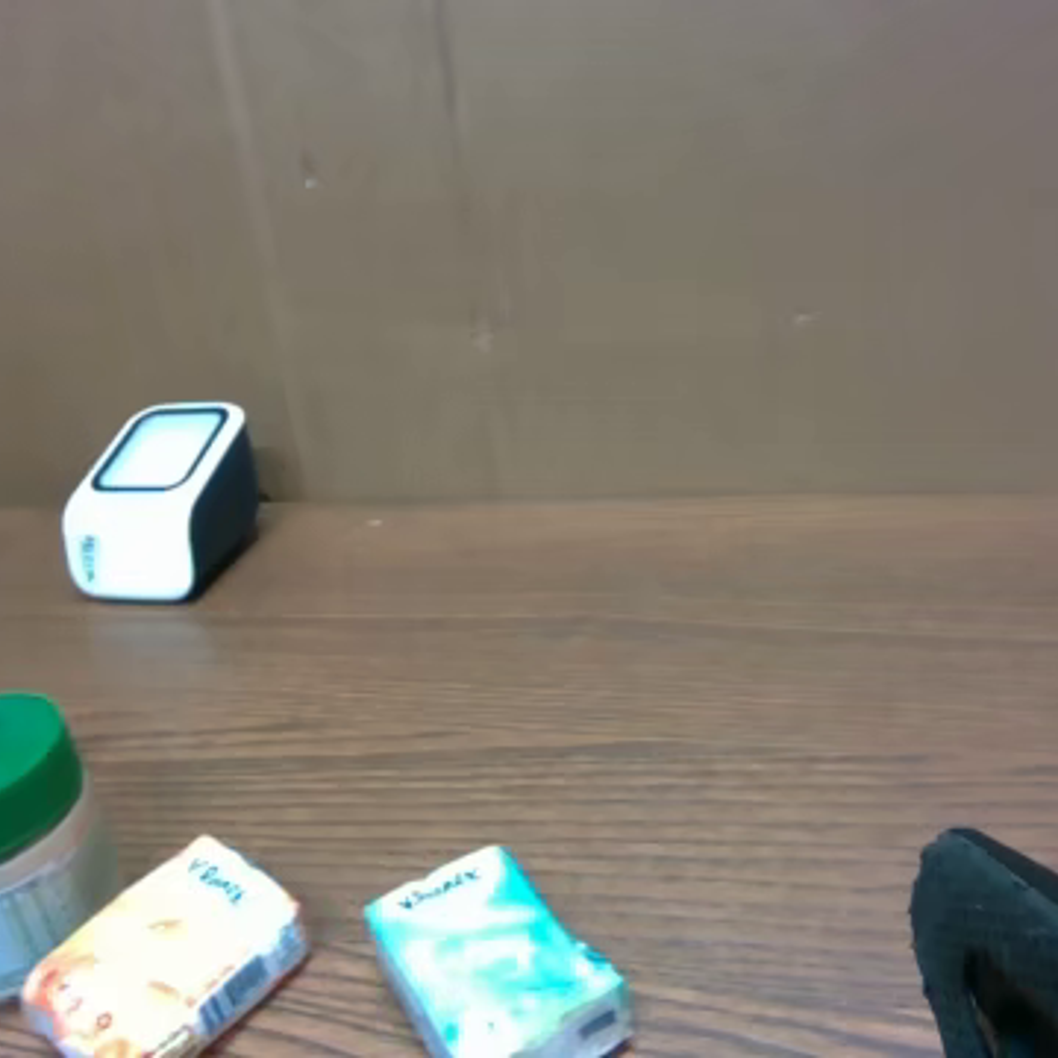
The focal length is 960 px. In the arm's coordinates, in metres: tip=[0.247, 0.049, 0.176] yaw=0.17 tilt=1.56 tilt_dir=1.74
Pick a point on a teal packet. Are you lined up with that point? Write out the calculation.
Teal packet: pixel (512, 994)
Spot straight below the gripper: below the image
Offset right in the image ≈ -0.006 m
Offset up in the image ≈ 0.115 m
Image right, in the arm's axes = (cos(yaw), sin(yaw)) = (cos(0.17), sin(0.17)) = (0.986, 0.169)
Image up, in the arm's axes = (-sin(yaw), cos(yaw)) = (-0.169, 0.986)
Move = offset right * image right + offset up * image up = -0.006 * (0.986, 0.169) + 0.115 * (-0.169, 0.986) = (-0.025, 0.112) m
Target = tip + move = (0.247, 0.049) + (-0.025, 0.112) = (0.222, 0.161) m
Distance to move = sqrt((-0.025)^2 + 0.112^2) = 0.115 m
Lined up (within 0.02 m)? 0.115 >= 0.02, so no
